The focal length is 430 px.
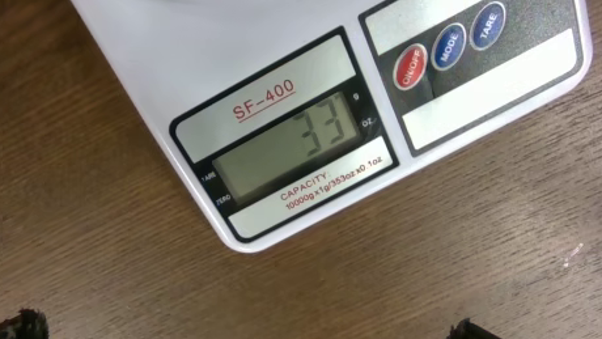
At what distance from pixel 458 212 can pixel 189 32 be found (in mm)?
134

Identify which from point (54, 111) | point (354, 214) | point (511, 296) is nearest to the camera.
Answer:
point (54, 111)

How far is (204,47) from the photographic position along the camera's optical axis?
13.9 cm

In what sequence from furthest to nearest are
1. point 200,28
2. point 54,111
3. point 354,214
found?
point 354,214
point 54,111
point 200,28

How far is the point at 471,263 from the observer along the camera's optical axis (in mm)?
199

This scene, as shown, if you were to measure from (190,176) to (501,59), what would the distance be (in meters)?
0.12

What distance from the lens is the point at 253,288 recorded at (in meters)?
0.19

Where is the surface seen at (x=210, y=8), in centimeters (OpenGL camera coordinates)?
(-2.9, 5.1, -13.6)

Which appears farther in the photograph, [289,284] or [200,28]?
[289,284]

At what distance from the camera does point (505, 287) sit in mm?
204

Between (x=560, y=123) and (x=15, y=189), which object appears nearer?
(x=15, y=189)

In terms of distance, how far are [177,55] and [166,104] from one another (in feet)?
0.05

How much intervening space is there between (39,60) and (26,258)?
0.08m

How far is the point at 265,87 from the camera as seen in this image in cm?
14.6

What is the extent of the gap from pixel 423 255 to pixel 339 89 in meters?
0.09

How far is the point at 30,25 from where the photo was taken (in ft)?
0.49

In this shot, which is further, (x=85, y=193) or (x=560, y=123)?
(x=560, y=123)

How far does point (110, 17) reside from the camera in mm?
132

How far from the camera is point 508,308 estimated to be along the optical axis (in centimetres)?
20.7

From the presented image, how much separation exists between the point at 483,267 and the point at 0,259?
8.44 inches

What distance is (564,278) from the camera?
0.21 metres

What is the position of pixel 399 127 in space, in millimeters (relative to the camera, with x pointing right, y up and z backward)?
(36, 15, -162)

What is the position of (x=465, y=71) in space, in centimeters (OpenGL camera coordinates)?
(5.7, 3.5, -15.9)
